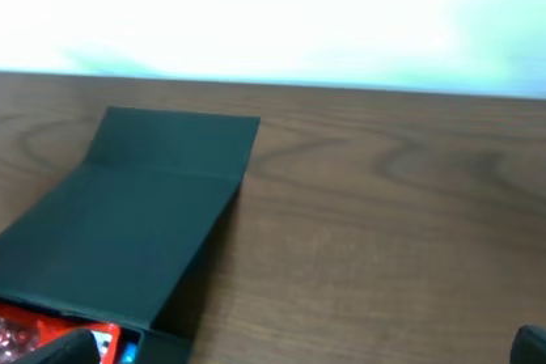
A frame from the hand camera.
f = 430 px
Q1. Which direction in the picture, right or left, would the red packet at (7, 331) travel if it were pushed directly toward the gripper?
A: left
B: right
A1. B

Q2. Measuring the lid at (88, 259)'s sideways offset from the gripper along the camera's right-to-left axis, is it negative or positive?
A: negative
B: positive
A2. B

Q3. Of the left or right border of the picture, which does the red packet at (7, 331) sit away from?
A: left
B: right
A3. B

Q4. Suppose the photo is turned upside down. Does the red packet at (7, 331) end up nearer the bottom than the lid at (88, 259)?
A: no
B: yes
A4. A

